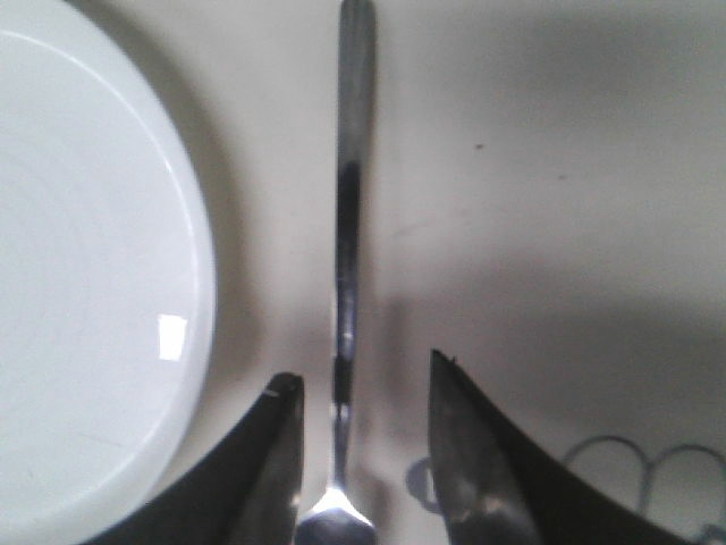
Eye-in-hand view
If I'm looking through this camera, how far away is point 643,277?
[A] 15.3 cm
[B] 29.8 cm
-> A
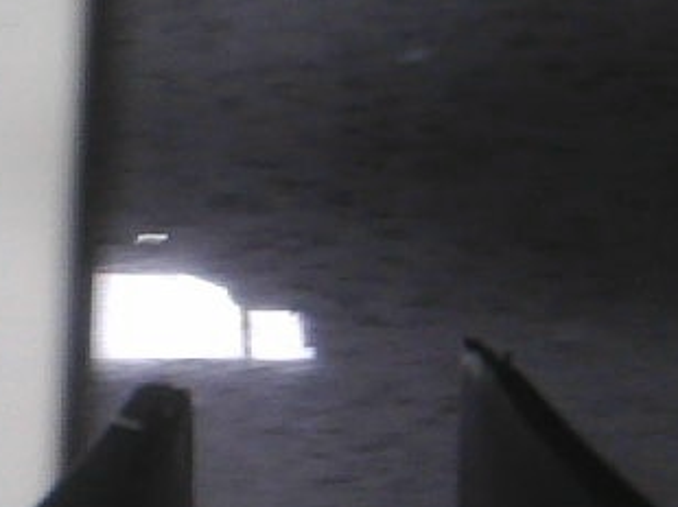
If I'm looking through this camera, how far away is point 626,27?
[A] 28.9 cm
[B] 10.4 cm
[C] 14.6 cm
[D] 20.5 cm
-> D
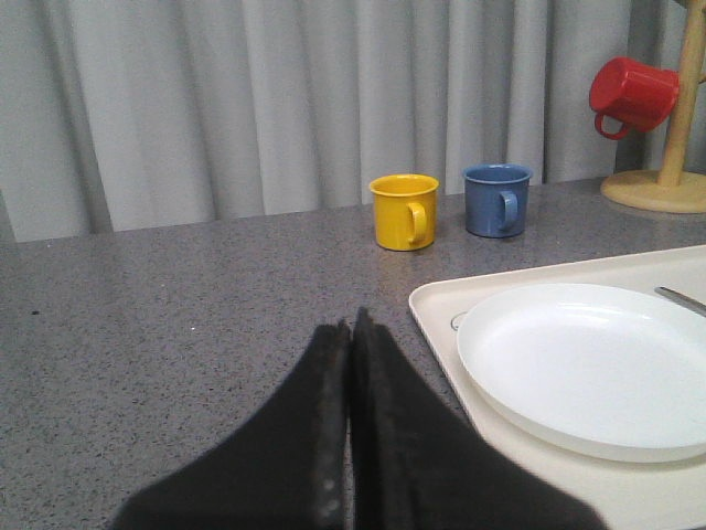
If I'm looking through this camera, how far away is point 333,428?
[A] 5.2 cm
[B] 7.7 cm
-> B
